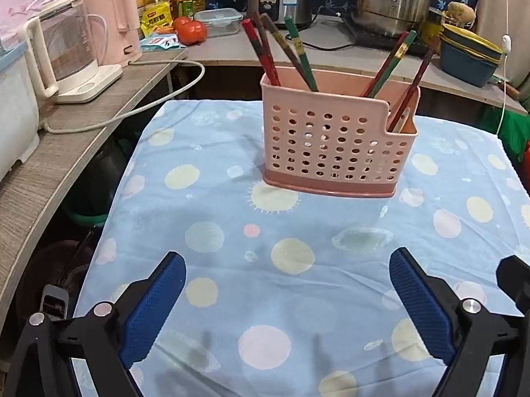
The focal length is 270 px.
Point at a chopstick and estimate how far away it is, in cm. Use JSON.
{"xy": [298, 45], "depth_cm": 20.8}
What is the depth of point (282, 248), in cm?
29.3
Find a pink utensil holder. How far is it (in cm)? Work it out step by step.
Pixel: (329, 142)
Edges: (263, 127), (414, 139)
Apparent size = √((414 − 263)² + (139 − 127)²) = 151 px
True size ≈ 17.7 cm
Distance = focal length × true size ÷ apparent size = 270 × 17.7 ÷ 151 = 31.6 cm
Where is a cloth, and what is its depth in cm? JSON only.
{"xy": [288, 342], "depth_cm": 21.7}
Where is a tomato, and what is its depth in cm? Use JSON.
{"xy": [193, 33], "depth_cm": 67.4}
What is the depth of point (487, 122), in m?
0.757
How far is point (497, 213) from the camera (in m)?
0.326
